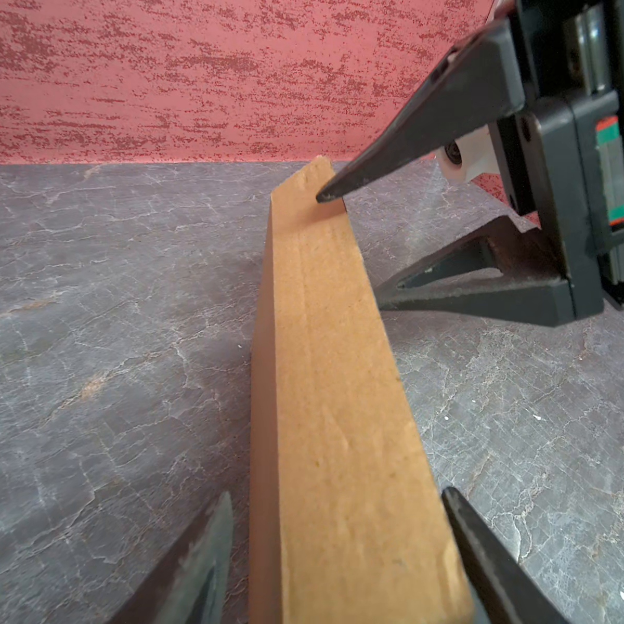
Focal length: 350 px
The lateral offset of the cardboard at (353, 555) from the gripper fingertips is 0.5 cm right.
